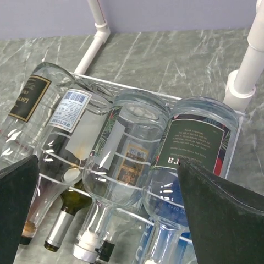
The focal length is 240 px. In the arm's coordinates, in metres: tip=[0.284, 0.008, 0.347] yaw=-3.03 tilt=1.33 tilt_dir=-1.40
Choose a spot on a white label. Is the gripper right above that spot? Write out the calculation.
White label: pixel (72, 106)
Spot straight below the gripper: (144, 204)
Offset right in the image ≈ -0.099 m
Offset up in the image ≈ 0.141 m
Image right, in the arm's axes = (cos(yaw), sin(yaw)) = (cos(-3.03), sin(-3.03)) = (-0.994, -0.111)
Image up, in the arm's axes = (-sin(yaw), cos(yaw)) = (0.111, -0.994)
Move = offset right * image right + offset up * image up = -0.099 * (-0.994, -0.111) + 0.141 * (0.111, -0.994) = (0.114, -0.129) m
Goal = tip + move = (0.284, 0.008) + (0.114, -0.129) = (0.398, -0.121) m
Length of the move = sqrt(0.114^2 + (-0.129)^2) = 0.172 m
Lined up (within 0.02 m)? 0.172 >= 0.02, so no
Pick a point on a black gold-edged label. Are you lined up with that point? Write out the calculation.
Black gold-edged label: pixel (25, 98)
Spot straight below the gripper: (144, 204)
Offset right in the image ≈ -0.183 m
Offset up in the image ≈ 0.170 m
Image right, in the arm's axes = (cos(yaw), sin(yaw)) = (cos(-3.03), sin(-3.03)) = (-0.994, -0.111)
Image up, in the arm's axes = (-sin(yaw), cos(yaw)) = (0.111, -0.994)
Move = offset right * image right + offset up * image up = -0.183 * (-0.994, -0.111) + 0.170 * (0.111, -0.994) = (0.201, -0.149) m
Goal = tip + move = (0.284, 0.008) + (0.201, -0.149) = (0.485, -0.141) m
Length of the move = sqrt(0.201^2 + (-0.149)^2) = 0.250 m
Lined up (within 0.02 m)? 0.250 >= 0.02, so no
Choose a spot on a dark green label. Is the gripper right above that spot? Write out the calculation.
Dark green label: pixel (193, 143)
Spot straight below the gripper: (144, 204)
Offset right in the image ≈ 0.064 m
Offset up in the image ≈ 0.060 m
Image right, in the arm's axes = (cos(yaw), sin(yaw)) = (cos(-3.03), sin(-3.03)) = (-0.994, -0.111)
Image up, in the arm's axes = (-sin(yaw), cos(yaw)) = (0.111, -0.994)
Move = offset right * image right + offset up * image up = 0.064 * (-0.994, -0.111) + 0.060 * (0.111, -0.994) = (-0.057, -0.067) m
Goal = tip + move = (0.284, 0.008) + (-0.057, -0.067) = (0.227, -0.059) m
Length of the move = sqrt((-0.057)^2 + (-0.067)^2) = 0.088 m
Lined up (within 0.02 m)? 0.088 >= 0.02, so no
